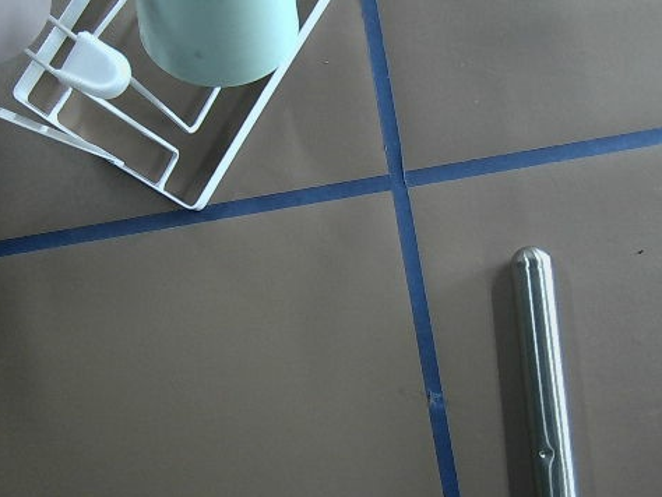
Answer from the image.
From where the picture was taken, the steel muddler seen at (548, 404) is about 36.2 centimetres away.
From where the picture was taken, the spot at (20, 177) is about 40.9 centimetres away.
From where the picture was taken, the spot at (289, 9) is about 29.4 centimetres away.
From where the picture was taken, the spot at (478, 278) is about 38.4 centimetres away.
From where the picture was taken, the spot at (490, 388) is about 38.2 centimetres away.
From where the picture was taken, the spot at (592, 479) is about 37.6 centimetres away.
